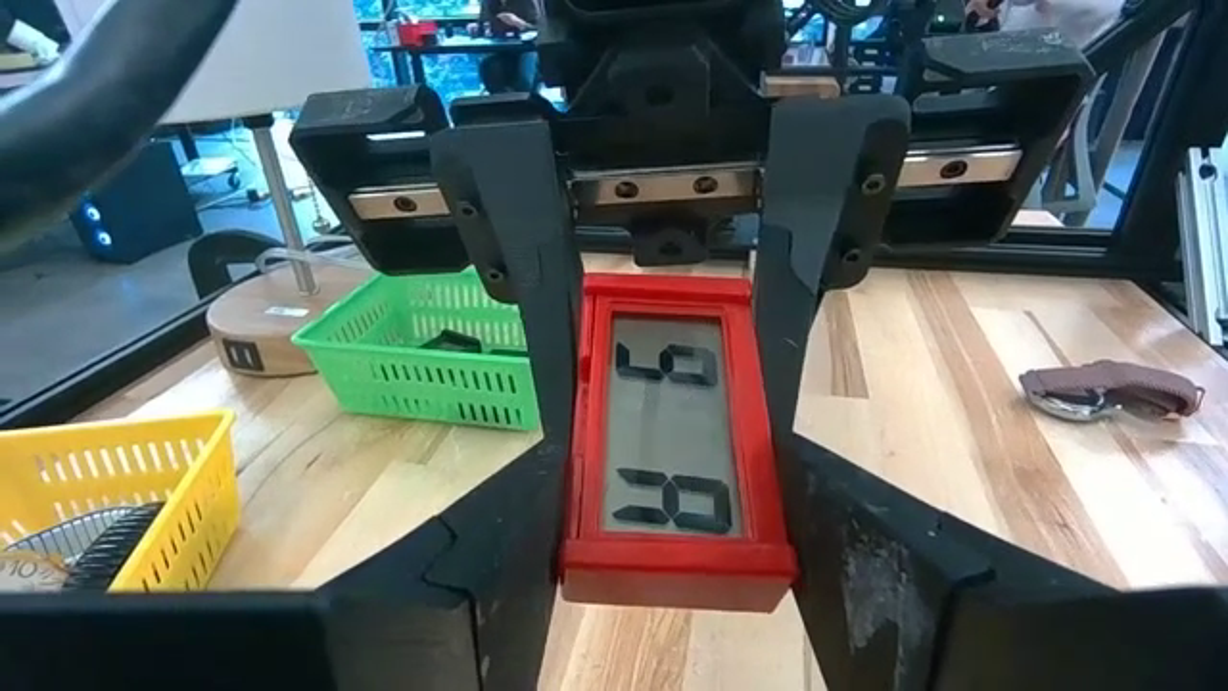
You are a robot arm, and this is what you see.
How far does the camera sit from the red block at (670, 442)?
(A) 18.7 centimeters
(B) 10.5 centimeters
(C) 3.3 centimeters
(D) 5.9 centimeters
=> B
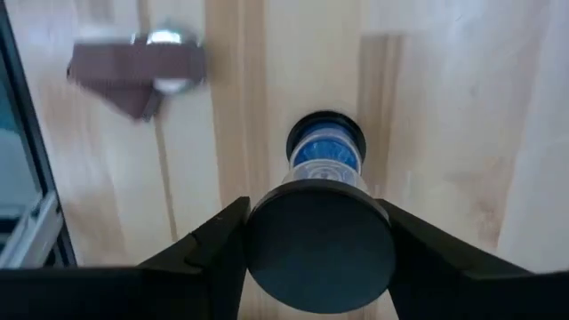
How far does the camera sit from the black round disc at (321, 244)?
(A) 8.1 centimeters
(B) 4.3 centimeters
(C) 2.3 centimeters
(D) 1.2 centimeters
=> A
